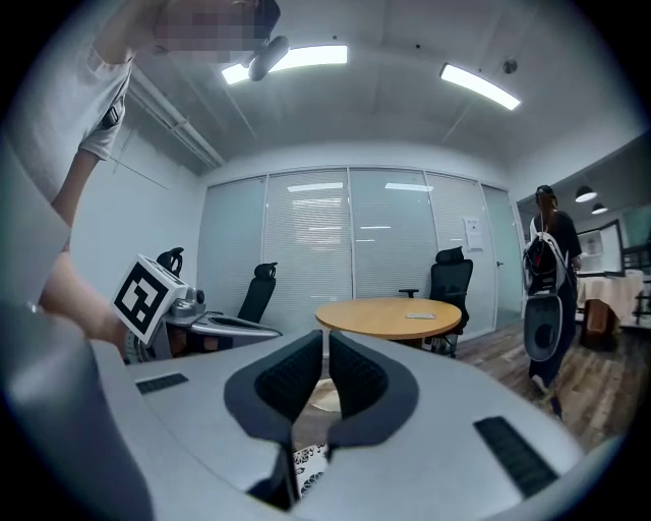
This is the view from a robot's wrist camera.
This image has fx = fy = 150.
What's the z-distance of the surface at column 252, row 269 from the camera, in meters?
1.76 m.
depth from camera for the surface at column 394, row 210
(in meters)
1.73 m.
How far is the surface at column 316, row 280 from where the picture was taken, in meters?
1.70 m.
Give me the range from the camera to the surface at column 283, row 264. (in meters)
1.75 m.
